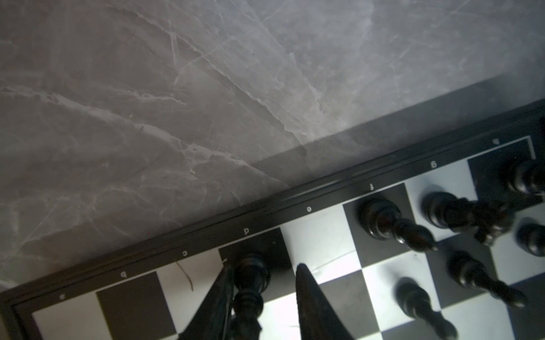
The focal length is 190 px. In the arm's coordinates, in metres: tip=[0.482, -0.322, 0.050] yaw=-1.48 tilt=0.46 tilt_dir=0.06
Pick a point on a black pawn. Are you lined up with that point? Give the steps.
Black pawn: pixel (468, 273)
Going straight down, the gripper lands at: (264, 276)
Gap right in the picture ≈ 0.106 m
Gap up in the picture ≈ -0.002 m
Picture right, in the arm's axes = (cos(yaw), sin(yaw)) = (cos(-1.48), sin(-1.48)) = (0.091, -0.996)
Picture up, in the arm's axes = (-sin(yaw), cos(yaw)) = (0.996, 0.091)
Move = gap right · picture right + gap up · picture up = 0.106 · (0.091, -0.996) + (-0.002) · (0.996, 0.091) = (0.008, -0.106) m
New position = tip + move = (0.482, -0.322) + (0.008, -0.106) = (0.490, -0.428) m
Distance to move = √(0.008² + (-0.106)²) = 0.106 m
Lined up (within 0.02 m)? 0.106 ≥ 0.02, so no
